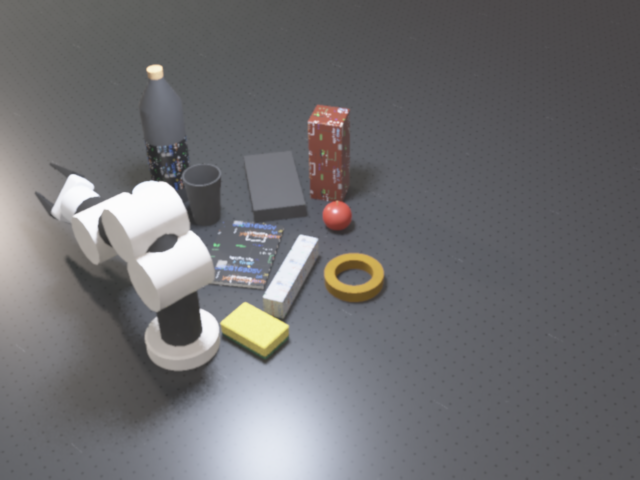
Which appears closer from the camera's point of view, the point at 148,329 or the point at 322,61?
the point at 148,329

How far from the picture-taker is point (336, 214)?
178.4cm

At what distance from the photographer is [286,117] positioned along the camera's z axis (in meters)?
2.174

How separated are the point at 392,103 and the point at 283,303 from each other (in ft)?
2.665

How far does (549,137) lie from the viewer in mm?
2080

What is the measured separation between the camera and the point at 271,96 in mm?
2256

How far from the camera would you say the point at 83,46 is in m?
2.498

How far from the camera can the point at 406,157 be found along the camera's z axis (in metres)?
2.026

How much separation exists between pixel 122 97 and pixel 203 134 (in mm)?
297

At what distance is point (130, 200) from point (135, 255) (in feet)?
0.299

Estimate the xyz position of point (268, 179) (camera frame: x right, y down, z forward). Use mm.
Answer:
(-114, -133, 1909)

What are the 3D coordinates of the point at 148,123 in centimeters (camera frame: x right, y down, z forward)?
(-35.1, -23.8, 177.2)

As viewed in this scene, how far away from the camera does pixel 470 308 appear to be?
5.355 ft

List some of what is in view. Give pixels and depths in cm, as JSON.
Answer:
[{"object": "book", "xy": [245, 253], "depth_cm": 175.3}]

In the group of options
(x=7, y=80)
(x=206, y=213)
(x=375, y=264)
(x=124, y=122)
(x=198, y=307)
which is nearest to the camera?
(x=198, y=307)

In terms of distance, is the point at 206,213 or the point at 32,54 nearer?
the point at 206,213

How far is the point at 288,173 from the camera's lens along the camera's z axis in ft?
6.317

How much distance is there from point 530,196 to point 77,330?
993 millimetres
